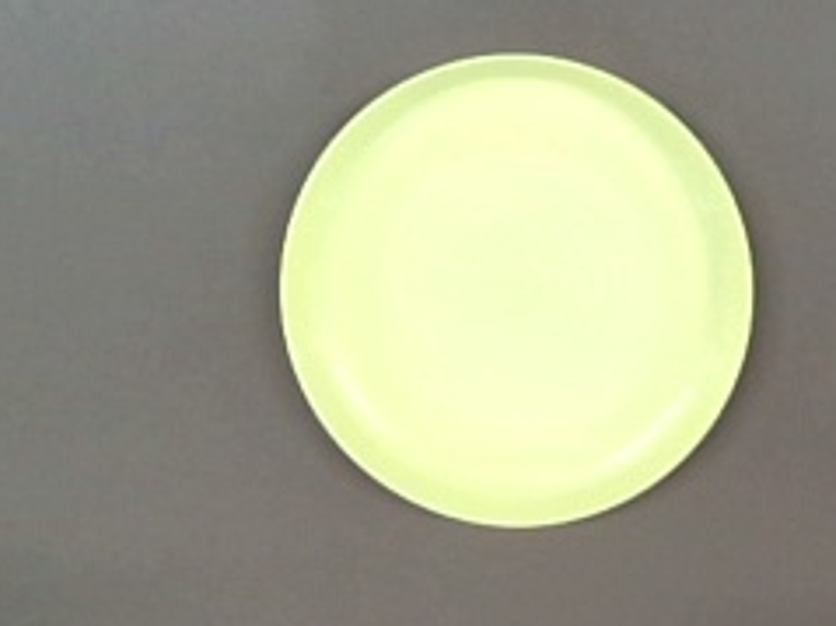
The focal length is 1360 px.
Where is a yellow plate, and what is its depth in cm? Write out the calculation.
Position in the image: (519, 288)
Edge pixels: (281, 292), (750, 292)
Span in the image = 750 - 281 = 469 px
Real span ~ 18.3 cm
Distance = focal length * real span / span in the image = 1360 * 18.3 / 469 = 53.1 cm
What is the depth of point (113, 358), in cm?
55.2
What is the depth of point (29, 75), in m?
0.523
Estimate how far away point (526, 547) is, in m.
0.569
